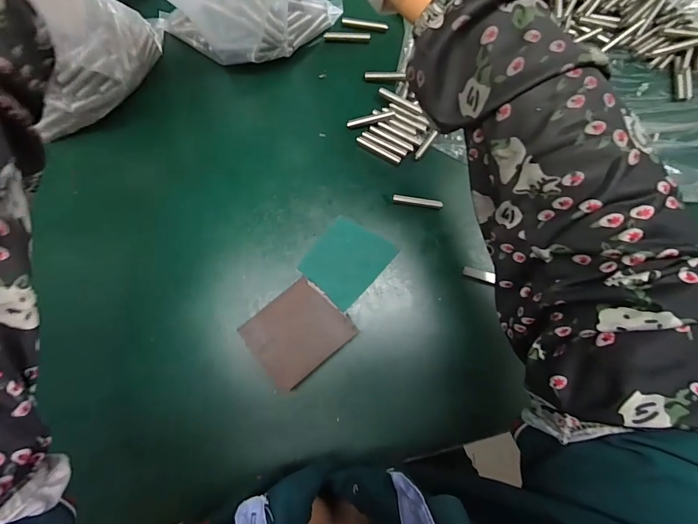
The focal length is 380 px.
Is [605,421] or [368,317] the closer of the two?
[605,421]

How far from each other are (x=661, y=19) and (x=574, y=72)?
355 millimetres

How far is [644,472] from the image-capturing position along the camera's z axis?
15.4 cm

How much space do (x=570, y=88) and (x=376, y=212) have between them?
0.211 metres

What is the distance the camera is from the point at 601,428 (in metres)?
0.170

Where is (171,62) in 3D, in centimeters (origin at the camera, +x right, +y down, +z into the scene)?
(-18.9, -21.3, 40.1)

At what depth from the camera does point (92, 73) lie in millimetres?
316

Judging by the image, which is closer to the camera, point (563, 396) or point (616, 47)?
point (563, 396)

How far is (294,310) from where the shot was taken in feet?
1.079

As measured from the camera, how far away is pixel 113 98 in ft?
1.138

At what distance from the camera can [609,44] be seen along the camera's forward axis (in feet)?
1.335

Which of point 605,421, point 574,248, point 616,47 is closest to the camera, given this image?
point 605,421

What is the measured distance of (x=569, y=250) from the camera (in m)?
0.193

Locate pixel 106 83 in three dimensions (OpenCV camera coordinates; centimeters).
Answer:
(-21.2, -15.7, 33.0)

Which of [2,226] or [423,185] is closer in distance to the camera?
[2,226]

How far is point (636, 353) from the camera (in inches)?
6.67

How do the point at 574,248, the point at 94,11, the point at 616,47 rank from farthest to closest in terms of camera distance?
the point at 616,47
the point at 94,11
the point at 574,248

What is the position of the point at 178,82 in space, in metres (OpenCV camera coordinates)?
(-0.185, -0.195, 0.409)

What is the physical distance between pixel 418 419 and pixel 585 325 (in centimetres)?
17.7

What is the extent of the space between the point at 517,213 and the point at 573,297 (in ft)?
0.174

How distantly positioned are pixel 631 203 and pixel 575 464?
124 millimetres

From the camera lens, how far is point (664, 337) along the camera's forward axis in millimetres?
170

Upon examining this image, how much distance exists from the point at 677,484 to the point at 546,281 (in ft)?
0.335
